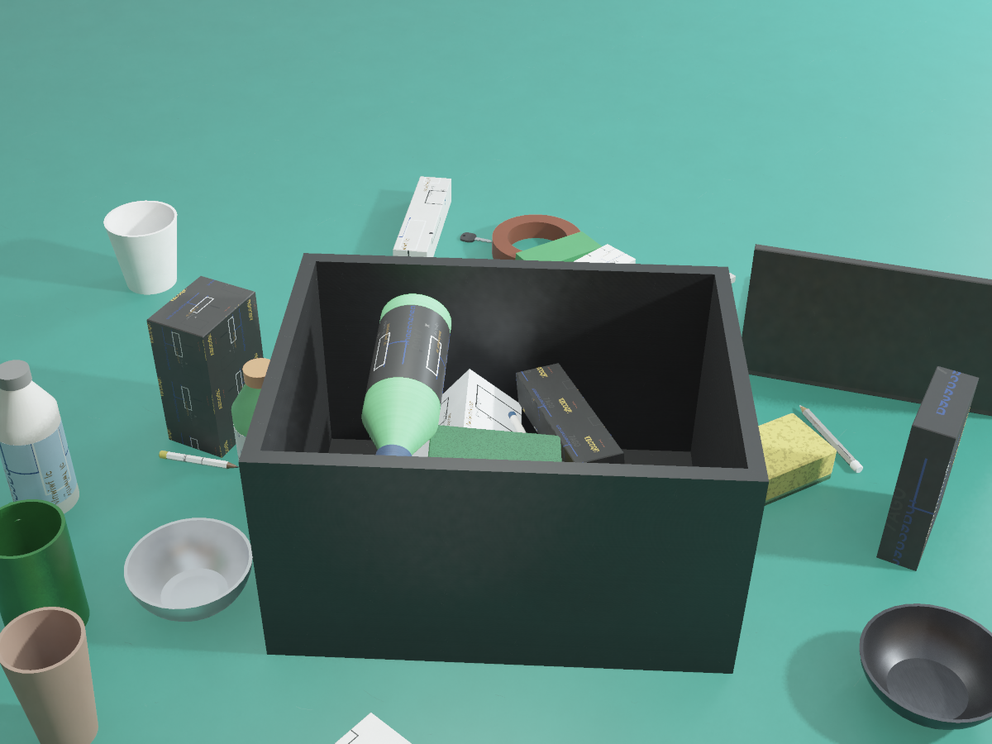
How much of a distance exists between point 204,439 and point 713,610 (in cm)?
55.4

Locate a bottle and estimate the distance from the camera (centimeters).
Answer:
[33,441], 116.7 centimeters

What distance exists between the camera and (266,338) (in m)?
1.47

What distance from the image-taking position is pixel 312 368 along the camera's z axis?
46.78 inches

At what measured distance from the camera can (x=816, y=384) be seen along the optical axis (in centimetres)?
140.2

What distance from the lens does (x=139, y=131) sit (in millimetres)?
1881

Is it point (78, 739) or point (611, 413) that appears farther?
point (611, 413)

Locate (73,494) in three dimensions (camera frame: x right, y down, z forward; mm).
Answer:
(-411, 119, 1234)

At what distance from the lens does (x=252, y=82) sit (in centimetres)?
202.3

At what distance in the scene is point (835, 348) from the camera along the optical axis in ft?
4.43

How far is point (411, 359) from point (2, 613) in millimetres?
412

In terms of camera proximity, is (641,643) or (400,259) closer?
(641,643)

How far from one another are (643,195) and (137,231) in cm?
67.3

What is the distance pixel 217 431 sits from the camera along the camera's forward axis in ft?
4.19

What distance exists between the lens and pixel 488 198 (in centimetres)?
173.2

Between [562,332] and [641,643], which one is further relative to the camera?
[562,332]

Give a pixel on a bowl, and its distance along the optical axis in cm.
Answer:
(188, 569), 116.7 cm

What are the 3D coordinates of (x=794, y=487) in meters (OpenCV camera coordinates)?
(0.296, 0.114, 1.257)

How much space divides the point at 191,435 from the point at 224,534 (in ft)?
0.56
